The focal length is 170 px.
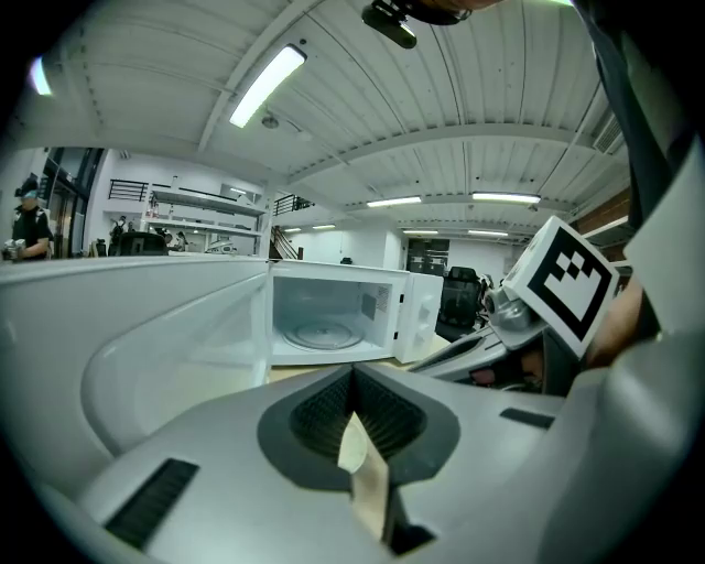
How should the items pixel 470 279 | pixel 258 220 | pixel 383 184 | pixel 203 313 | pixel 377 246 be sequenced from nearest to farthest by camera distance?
pixel 203 313 → pixel 470 279 → pixel 258 220 → pixel 383 184 → pixel 377 246

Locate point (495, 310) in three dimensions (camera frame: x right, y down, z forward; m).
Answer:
(0.126, 0.025, 0.119)

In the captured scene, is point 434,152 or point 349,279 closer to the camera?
point 349,279

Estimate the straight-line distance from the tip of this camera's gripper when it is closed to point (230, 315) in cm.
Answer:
14.5

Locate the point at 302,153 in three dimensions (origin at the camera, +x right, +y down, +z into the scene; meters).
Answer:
(-0.857, -2.250, 2.428)

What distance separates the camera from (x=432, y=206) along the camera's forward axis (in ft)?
13.12

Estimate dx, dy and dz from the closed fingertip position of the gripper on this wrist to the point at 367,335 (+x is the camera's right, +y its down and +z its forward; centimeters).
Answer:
(4.3, 11.7, 40.3)

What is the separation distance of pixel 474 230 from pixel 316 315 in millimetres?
5797

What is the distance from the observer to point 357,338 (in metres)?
0.48

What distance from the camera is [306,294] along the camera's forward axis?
0.62 m

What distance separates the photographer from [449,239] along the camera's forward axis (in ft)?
16.40

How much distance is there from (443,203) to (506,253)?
2.95 m

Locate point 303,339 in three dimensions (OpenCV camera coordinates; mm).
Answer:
(-131, 159, 433)

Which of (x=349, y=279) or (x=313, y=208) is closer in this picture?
(x=349, y=279)

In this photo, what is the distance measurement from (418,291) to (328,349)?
27.1 centimetres

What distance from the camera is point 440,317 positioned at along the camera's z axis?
2.01m

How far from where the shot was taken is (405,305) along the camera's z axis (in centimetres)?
42.2

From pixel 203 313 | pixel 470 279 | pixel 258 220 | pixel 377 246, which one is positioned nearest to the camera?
pixel 203 313

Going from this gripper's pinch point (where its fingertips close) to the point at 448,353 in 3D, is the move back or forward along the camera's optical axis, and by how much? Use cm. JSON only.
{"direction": "forward", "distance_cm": 3.2}

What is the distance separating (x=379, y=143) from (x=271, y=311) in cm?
276.8

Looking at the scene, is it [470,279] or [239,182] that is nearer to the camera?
[470,279]

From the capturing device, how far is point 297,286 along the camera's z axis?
598 mm

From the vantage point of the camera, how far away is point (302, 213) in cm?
529.6

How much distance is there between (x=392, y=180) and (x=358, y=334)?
142.82 inches

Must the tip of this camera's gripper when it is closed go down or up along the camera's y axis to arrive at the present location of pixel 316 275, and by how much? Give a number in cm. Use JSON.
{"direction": "up", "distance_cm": 6.6}

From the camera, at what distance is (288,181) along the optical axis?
3.25 meters

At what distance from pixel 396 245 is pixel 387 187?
1.91 m
